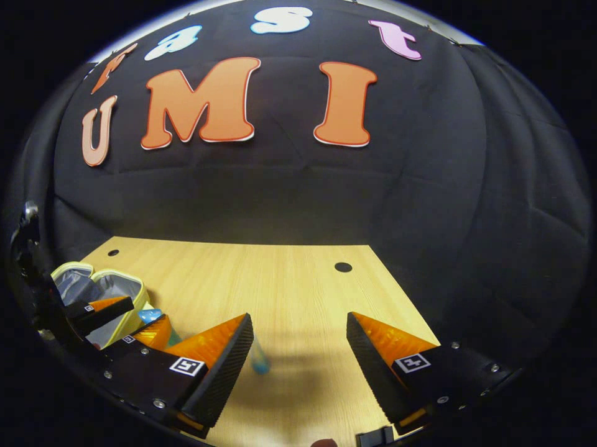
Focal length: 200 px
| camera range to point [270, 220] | 607 mm |
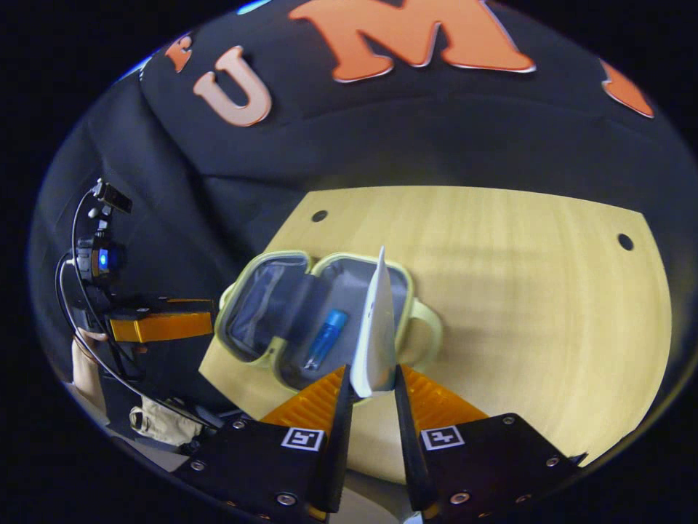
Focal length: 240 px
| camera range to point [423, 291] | 429 mm |
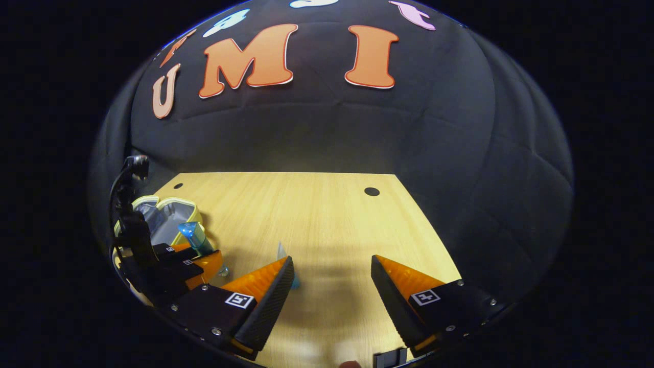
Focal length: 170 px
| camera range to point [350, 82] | 395 mm |
